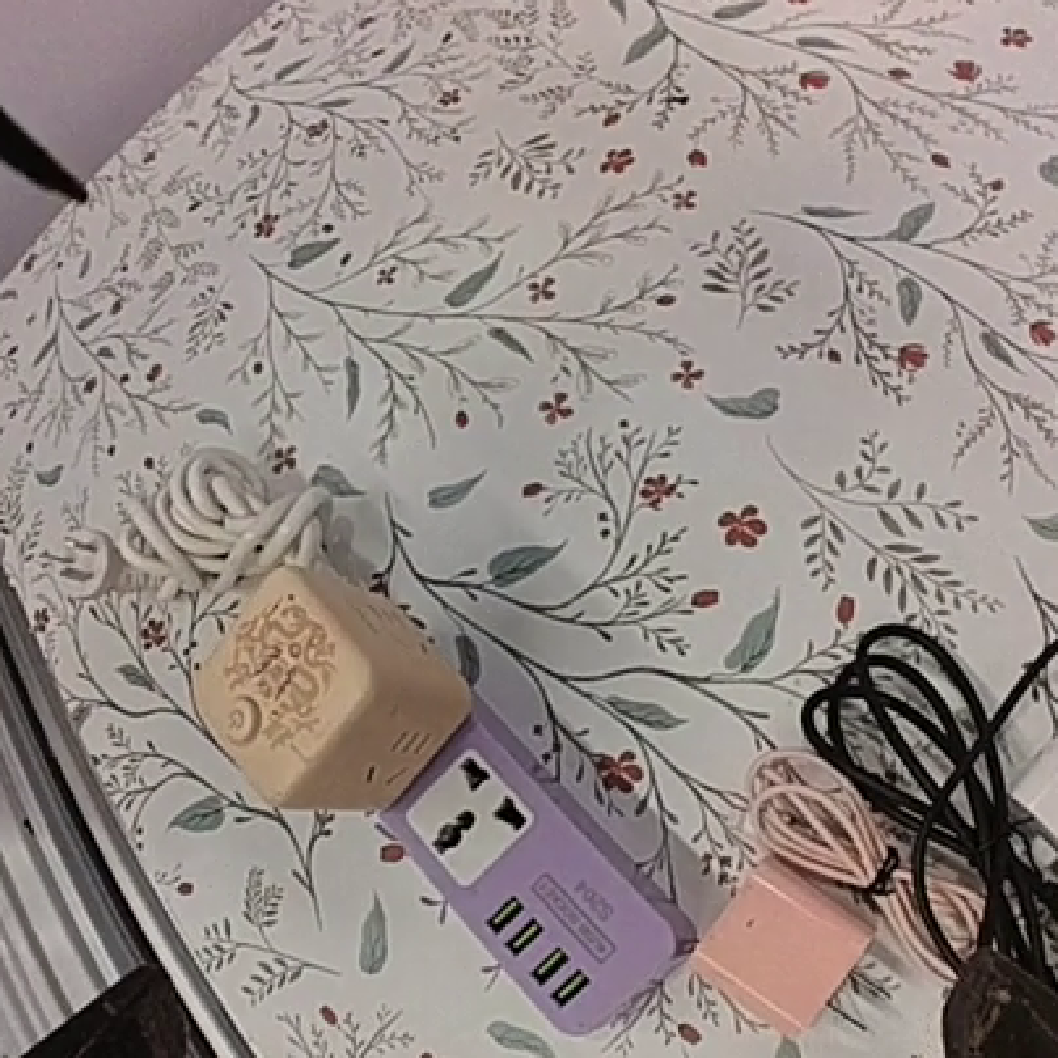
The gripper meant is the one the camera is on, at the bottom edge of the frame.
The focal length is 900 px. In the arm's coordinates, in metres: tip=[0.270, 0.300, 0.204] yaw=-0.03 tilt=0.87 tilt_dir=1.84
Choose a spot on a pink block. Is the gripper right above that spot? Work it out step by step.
Pink block: pixel (786, 944)
Spot straight below the gripper: (756, 942)
Gap right in the image: about 0.009 m
Gap up in the image: about -0.002 m
Image right, in the arm's axes = (cos(yaw), sin(yaw)) = (cos(-0.03), sin(-0.03)) = (1.000, -0.030)
Image up, in the arm's axes = (-sin(yaw), cos(yaw)) = (0.030, 1.000)
Move = gap right * image right + gap up * image up = 0.009 * (1.000, -0.030) + (-0.002) * (0.030, 1.000) = (0.009, -0.002) m
Target = tip + move = (0.270, 0.300) + (0.009, -0.002) = (0.279, 0.298) m
Distance to move = sqrt(0.009^2 + (-0.002)^2) = 0.009 m
Lined up (within 0.02 m)? 0.009 < 0.02, so yes
